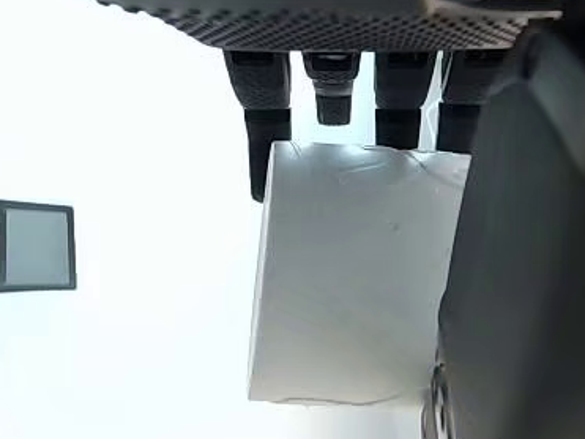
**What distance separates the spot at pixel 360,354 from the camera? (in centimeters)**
10.5 cm

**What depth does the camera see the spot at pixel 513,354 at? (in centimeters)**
5.3 cm

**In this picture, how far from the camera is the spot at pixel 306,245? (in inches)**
4.3 in

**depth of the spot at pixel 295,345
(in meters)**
0.106 m

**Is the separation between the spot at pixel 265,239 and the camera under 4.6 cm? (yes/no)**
no

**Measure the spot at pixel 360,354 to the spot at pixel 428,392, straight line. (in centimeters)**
1.7 cm

